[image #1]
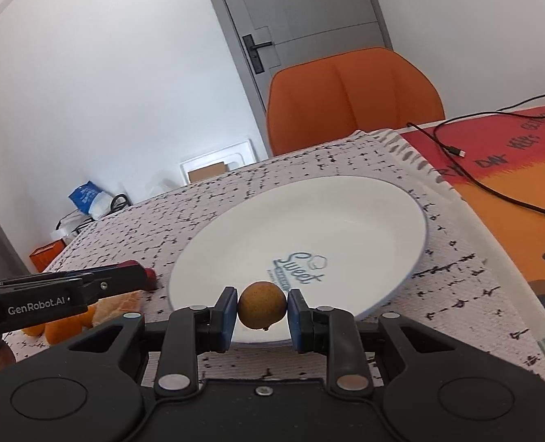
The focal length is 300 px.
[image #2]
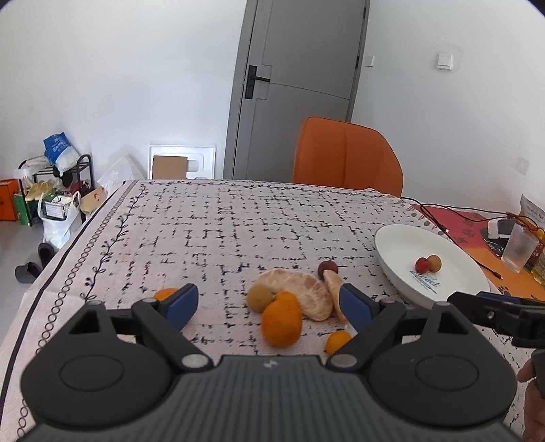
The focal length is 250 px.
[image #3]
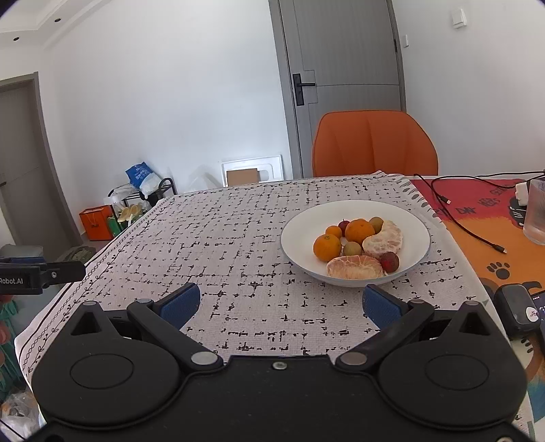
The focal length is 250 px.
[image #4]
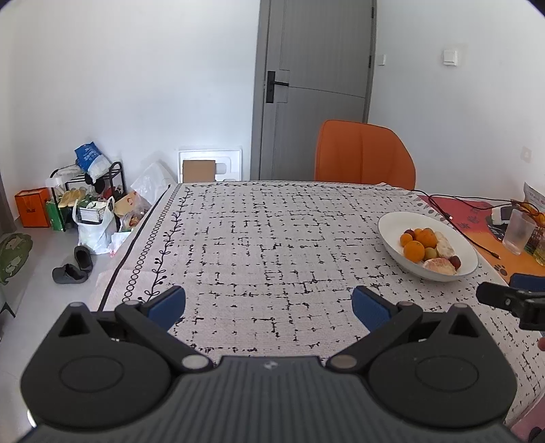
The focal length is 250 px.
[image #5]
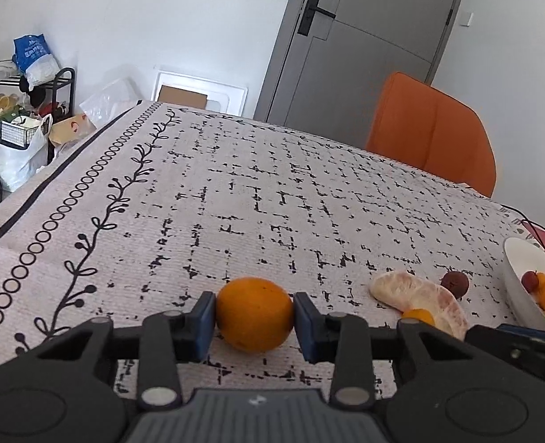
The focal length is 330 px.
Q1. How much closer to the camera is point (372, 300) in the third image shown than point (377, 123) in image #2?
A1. 131.9 cm

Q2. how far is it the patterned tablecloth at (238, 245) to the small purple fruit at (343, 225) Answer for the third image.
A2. About 17.2 cm

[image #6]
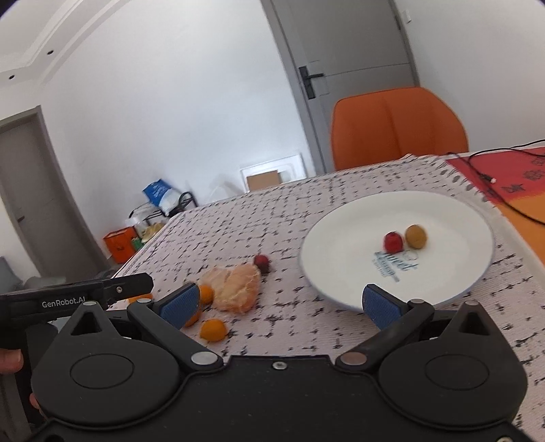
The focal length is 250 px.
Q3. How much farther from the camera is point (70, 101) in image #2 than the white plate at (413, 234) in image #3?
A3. 86.8 cm

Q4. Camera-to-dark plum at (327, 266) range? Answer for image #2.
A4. About 29.7 cm

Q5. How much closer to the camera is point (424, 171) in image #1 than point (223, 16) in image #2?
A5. 88.1 cm

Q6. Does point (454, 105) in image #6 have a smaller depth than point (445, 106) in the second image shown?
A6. No

